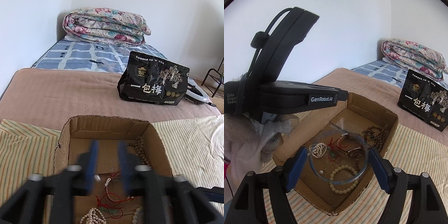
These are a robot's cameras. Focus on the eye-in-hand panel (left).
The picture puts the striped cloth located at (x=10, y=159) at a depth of 17.4 cm.
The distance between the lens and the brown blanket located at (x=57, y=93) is 35.2 cm.
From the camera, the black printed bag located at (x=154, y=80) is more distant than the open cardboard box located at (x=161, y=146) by 15.8 cm.
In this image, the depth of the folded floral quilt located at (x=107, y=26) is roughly 86.4 cm.
